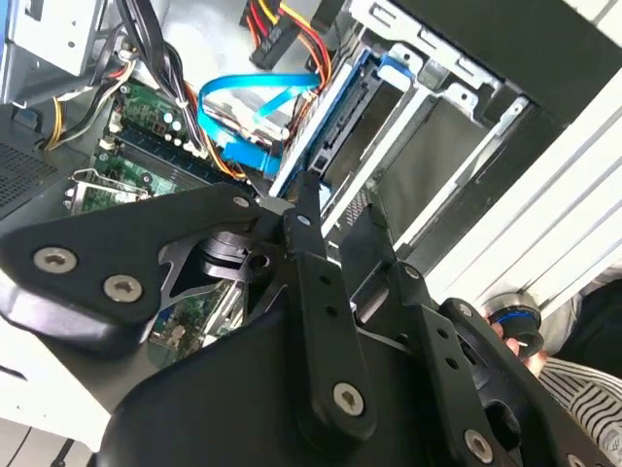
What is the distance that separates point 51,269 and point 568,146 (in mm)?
428

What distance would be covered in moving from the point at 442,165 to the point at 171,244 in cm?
22.3

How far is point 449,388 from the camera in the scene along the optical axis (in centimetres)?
7.6

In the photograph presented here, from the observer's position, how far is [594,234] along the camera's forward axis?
413 millimetres

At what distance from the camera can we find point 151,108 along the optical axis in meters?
0.34

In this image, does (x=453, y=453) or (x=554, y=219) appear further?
(x=554, y=219)

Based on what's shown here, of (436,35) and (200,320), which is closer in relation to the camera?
(436,35)

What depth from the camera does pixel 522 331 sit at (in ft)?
1.41

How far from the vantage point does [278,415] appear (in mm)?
63

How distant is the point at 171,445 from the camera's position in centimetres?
5.2

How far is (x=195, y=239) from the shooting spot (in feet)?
0.30

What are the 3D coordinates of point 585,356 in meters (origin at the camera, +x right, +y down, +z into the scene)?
(0.510, 0.230, 0.703)

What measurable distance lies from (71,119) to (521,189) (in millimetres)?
441

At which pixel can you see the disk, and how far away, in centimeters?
(330,126), 21.2 centimeters

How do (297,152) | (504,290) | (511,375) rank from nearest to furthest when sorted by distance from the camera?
(511,375) < (297,152) < (504,290)

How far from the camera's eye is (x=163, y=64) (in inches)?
10.22

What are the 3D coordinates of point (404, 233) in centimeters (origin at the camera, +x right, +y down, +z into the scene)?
(5.6, 0.1, 22.5)

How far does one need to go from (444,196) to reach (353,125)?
63 mm
